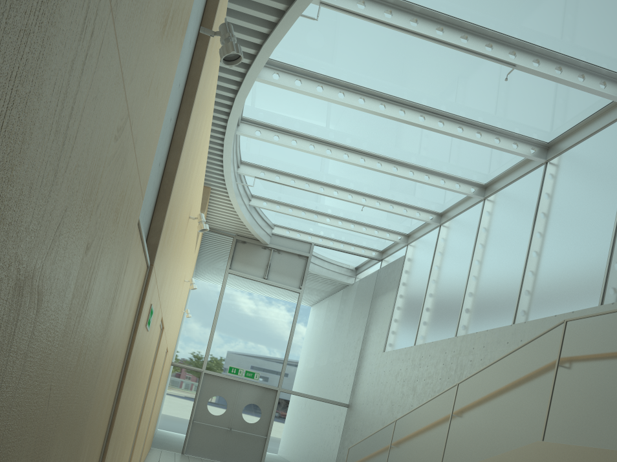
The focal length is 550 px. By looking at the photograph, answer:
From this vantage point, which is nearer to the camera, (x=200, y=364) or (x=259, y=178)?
(x=259, y=178)

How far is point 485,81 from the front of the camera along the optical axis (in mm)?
7729

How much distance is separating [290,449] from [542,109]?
369 inches

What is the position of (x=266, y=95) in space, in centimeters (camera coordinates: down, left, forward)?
(-189, 62, 893)

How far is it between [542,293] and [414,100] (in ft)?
10.4

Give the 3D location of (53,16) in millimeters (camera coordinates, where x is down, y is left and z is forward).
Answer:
(-292, 364, 896)

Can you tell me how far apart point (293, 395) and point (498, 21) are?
31.6ft

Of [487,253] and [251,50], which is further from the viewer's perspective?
[487,253]

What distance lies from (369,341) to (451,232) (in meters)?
3.92

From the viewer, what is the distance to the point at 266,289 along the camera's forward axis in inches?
562

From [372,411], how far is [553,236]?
6048mm

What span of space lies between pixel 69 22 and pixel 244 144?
9.75 meters

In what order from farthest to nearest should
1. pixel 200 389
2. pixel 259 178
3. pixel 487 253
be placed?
pixel 200 389 > pixel 259 178 > pixel 487 253

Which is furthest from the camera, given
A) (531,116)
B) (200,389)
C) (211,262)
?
(211,262)

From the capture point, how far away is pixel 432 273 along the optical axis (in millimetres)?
11612

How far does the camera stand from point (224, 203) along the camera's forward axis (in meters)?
12.4

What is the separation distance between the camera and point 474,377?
5471 millimetres

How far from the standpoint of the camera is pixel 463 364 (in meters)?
8.90

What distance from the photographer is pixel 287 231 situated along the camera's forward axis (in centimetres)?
1488

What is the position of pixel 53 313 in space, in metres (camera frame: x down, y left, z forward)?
(0.17, 0.55, 1.17)

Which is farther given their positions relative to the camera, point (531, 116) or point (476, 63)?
point (531, 116)

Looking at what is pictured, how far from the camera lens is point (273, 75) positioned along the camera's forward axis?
841 centimetres

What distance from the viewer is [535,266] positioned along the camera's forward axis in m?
8.05
